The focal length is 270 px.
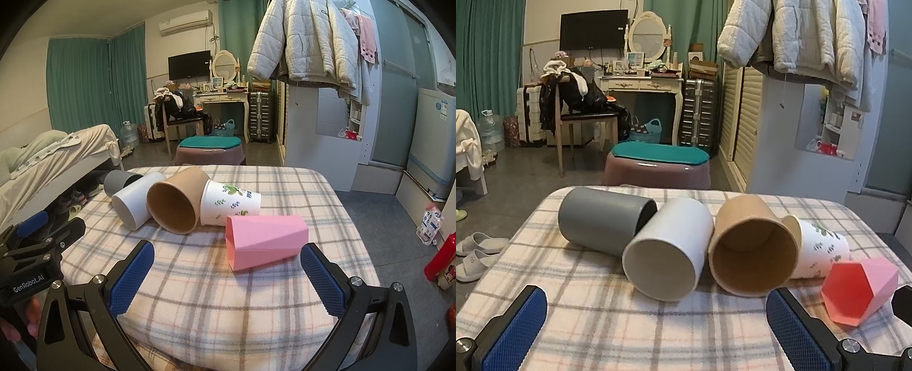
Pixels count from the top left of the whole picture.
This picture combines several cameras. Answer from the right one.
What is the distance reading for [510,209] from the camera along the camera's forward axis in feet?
4.312

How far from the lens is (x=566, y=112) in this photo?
172.5 cm

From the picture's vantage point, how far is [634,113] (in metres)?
2.526

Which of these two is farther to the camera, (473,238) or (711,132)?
(711,132)

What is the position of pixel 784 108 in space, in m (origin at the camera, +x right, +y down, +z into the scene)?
(0.475, -0.366, 1.168)

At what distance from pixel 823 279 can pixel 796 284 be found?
4.2cm

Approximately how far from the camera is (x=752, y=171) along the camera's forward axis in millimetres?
1292

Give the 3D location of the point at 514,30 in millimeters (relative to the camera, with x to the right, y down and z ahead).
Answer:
(-1932, -1945, 2355)

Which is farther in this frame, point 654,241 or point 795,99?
point 795,99

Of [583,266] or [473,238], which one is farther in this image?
[473,238]

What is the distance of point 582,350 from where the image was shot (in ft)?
0.567

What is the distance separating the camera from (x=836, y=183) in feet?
4.329

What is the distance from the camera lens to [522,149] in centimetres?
239.8

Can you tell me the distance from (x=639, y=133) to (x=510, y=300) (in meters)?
1.895

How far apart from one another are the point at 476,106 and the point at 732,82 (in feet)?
10.489

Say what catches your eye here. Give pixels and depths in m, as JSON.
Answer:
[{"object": "teal cushion", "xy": [660, 153], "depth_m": 0.843}, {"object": "plaid-covered stool", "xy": [649, 354], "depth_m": 0.180}, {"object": "pink faceted cup", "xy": [862, 289], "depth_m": 0.196}, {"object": "brown paper cup", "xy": [753, 245], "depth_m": 0.310}, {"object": "white leaf-print cup", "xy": [823, 247], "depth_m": 0.248}, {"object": "hanging jacket", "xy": [797, 14], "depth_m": 0.839}]

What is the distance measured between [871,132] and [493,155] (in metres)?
2.928

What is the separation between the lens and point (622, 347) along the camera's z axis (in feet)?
0.601
